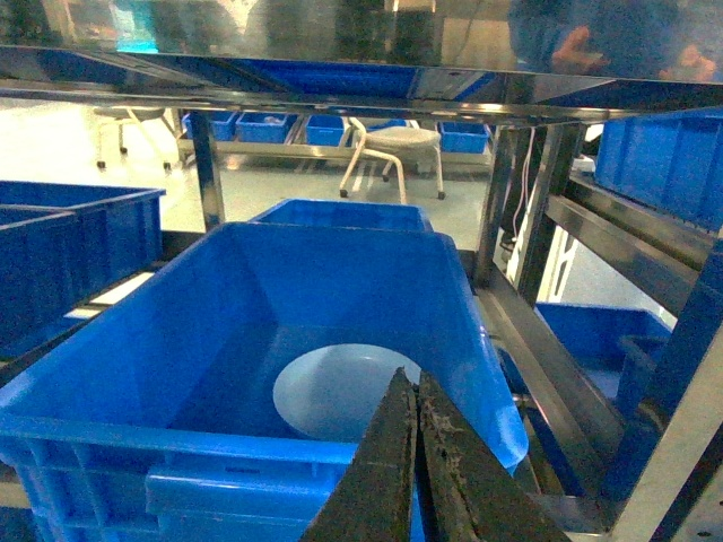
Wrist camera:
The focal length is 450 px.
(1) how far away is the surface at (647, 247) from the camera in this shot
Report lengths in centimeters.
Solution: Approx. 66.5 cm
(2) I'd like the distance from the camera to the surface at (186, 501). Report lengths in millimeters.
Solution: Approx. 264 mm
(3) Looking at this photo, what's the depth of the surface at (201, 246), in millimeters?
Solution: Approx. 570 mm
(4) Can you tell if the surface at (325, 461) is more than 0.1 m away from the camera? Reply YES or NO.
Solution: YES
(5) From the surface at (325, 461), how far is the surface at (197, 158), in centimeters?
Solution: Approx. 93.4 cm
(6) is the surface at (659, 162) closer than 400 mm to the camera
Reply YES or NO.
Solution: NO
